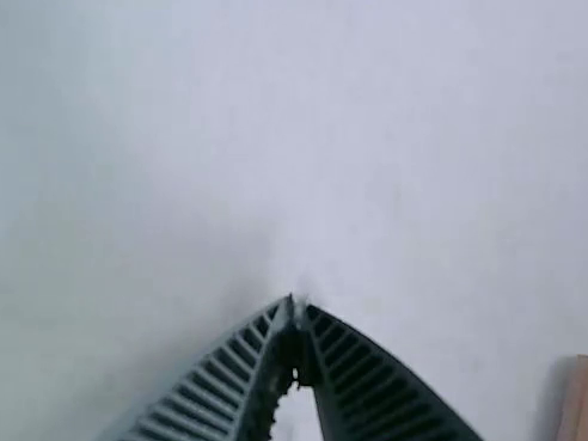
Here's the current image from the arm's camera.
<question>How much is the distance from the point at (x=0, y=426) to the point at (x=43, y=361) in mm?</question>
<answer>The segment joining the point at (x=0, y=426) and the point at (x=43, y=361) has a length of 17 mm.</answer>
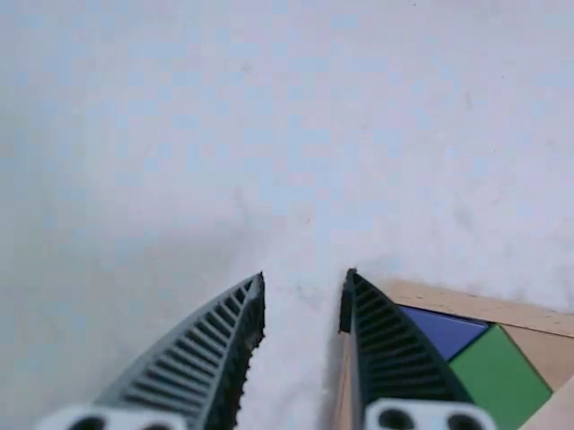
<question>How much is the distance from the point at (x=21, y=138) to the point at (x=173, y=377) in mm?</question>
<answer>The segment joining the point at (x=21, y=138) and the point at (x=173, y=377) has a length of 134 mm.</answer>
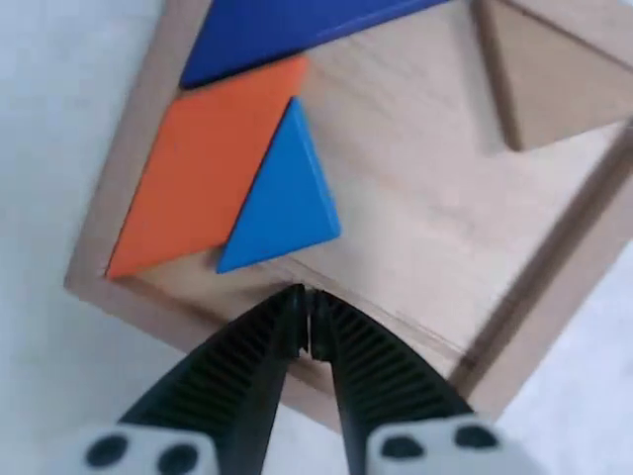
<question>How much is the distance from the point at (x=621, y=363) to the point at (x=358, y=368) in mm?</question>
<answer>The segment joining the point at (x=621, y=363) and the point at (x=358, y=368) has a length of 82 mm.</answer>
